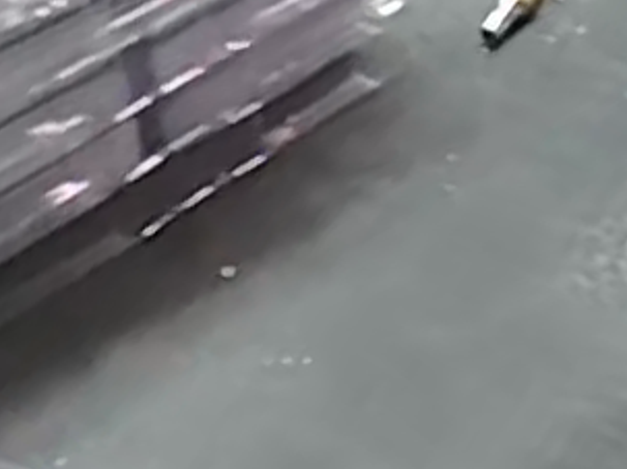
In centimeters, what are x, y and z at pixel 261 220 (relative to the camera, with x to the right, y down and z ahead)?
(-2.5, -0.7, 65.8)

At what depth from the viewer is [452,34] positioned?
76.5cm

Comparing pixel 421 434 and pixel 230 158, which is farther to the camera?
pixel 230 158

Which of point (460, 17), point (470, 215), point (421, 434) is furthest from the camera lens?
point (460, 17)

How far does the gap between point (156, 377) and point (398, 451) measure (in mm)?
114

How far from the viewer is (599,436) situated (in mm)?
577

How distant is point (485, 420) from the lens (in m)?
0.587

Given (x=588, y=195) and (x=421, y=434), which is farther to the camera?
(x=588, y=195)

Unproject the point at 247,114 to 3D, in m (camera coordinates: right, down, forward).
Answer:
(-0.032, -0.059, 0.666)

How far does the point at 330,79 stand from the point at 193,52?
106 millimetres

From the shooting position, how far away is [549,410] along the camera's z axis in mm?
591

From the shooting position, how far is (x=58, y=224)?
615mm

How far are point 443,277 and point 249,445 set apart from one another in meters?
0.129

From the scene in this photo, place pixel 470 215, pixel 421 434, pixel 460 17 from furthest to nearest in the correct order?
pixel 460 17 → pixel 470 215 → pixel 421 434

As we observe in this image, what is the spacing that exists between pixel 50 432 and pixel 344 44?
9.94 inches

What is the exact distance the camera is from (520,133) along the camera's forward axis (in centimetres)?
70.1

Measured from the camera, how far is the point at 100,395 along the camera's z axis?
1.948 feet

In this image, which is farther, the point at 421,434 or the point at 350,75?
the point at 350,75

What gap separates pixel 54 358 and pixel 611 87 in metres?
0.330

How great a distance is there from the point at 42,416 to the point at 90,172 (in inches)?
4.36

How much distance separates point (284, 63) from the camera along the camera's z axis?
0.667 m

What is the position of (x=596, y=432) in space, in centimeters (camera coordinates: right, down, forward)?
(12.3, 8.6, 57.8)

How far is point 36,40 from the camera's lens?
553 mm
